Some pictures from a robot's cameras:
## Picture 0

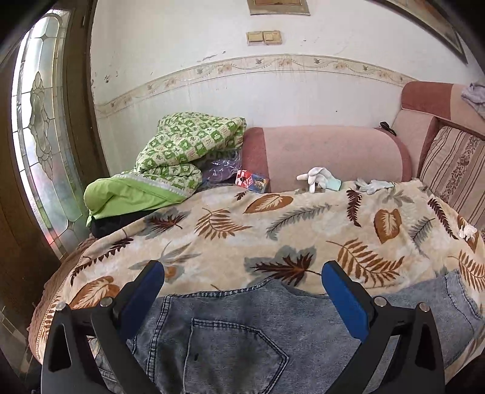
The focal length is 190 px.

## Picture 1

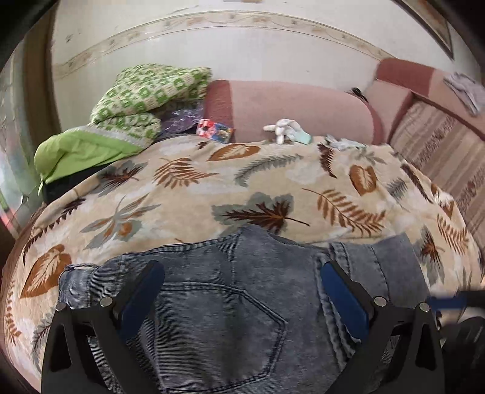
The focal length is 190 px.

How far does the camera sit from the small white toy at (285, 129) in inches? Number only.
23
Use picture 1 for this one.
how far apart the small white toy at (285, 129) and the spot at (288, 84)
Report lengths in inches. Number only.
9
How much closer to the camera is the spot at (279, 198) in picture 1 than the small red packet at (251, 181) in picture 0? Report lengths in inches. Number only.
13
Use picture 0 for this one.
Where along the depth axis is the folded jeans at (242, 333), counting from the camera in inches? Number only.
8
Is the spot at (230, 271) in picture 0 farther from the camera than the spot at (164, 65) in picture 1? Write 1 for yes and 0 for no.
0
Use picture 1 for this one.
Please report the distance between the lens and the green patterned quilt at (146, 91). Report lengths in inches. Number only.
17
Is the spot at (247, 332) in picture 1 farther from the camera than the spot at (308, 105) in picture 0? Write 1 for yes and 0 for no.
0
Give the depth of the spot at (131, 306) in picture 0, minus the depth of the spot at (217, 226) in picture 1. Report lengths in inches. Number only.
-9
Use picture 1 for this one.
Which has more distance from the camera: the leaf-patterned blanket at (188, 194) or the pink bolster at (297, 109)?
pink bolster
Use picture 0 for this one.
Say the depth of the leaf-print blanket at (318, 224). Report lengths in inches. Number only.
17
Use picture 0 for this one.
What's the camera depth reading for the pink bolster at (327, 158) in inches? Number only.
25
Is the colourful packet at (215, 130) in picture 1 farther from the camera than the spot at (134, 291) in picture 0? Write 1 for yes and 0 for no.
1
